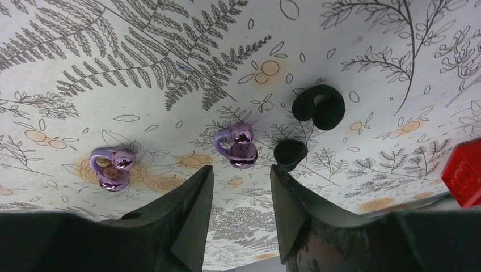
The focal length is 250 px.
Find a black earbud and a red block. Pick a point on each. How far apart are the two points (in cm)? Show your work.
Black earbud: pixel (324, 110), depth ≈ 12.5 cm
Red block: pixel (461, 175), depth ≈ 20.3 cm
Offset in the image plane ≈ 14.8 cm
Depth offset = 20.3 - 12.5 = 7.8 cm
Distance = sqrt(offset in the image plane^2 + depth offset^2) = sqrt(14.8^2 + 7.8^2) = 16.7 cm
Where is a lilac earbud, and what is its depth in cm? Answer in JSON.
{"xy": [112, 174], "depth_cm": 14.7}
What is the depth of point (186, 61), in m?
0.10
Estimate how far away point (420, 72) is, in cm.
12.5
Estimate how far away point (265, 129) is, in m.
0.15
